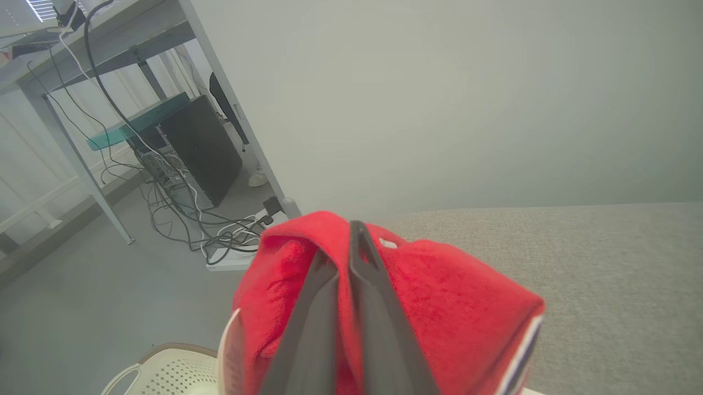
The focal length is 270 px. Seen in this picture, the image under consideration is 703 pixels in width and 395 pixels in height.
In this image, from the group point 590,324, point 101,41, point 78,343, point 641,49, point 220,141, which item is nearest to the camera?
point 590,324

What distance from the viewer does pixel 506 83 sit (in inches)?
17.28

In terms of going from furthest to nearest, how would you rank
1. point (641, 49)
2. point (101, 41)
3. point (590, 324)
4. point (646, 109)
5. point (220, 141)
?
point (220, 141) → point (101, 41) → point (646, 109) → point (641, 49) → point (590, 324)

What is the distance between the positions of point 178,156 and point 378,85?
3.229 ft

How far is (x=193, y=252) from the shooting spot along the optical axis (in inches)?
43.69

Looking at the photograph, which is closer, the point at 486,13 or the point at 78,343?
the point at 486,13

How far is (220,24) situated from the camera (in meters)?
0.48

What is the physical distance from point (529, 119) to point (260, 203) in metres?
1.09

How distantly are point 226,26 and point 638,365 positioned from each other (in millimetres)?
687

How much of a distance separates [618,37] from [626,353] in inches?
17.56

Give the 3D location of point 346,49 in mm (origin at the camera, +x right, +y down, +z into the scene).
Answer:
(-10, -282, 467)

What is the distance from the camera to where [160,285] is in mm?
998

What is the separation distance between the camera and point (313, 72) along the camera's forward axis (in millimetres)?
504

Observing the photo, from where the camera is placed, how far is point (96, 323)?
36.19 inches

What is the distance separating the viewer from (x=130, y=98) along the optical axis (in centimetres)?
165.6

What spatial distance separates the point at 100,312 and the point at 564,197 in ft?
4.90

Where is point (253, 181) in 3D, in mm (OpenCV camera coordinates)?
(-513, -145, 1405)

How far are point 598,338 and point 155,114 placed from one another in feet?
4.41

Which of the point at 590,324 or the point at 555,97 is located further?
the point at 555,97

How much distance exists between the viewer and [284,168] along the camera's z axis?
66.7cm

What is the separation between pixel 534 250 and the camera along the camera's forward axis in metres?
0.25

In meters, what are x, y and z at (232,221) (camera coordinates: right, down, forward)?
(-0.524, 0.054, 1.175)

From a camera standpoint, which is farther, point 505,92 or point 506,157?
point 506,157
